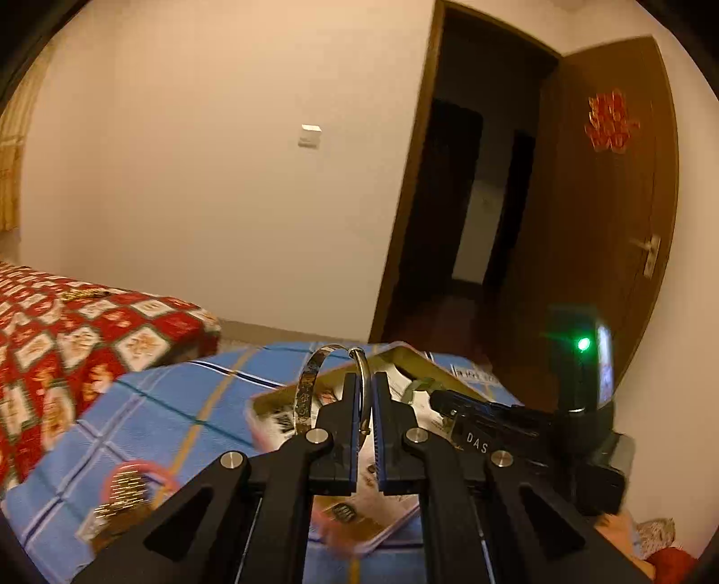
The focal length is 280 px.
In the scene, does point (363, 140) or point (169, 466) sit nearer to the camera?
point (169, 466)

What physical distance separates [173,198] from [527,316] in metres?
1.917

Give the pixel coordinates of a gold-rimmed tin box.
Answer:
[269,400]

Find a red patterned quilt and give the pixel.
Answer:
[67, 341]

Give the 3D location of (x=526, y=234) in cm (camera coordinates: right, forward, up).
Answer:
(94.3, 135.2, 43.7)

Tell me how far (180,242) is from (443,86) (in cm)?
288.2

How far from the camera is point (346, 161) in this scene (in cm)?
108.9

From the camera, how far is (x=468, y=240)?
113.17 inches

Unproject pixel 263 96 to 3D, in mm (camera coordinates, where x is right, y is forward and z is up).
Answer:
(-450, 916, 970)

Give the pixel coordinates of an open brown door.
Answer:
[620,201]

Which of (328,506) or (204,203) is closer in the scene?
(328,506)

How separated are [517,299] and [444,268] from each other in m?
1.645

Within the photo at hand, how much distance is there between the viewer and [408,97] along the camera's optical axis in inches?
37.97

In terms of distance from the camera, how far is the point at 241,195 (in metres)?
1.104

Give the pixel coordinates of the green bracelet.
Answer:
(415, 385)

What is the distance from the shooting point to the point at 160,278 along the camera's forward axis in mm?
1217

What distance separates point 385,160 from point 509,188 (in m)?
2.294

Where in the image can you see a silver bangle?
[309, 385]

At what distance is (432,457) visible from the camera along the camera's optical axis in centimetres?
6.9

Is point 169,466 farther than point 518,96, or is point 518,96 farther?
point 518,96

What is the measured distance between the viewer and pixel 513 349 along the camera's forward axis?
54.08 inches

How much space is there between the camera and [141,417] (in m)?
0.187
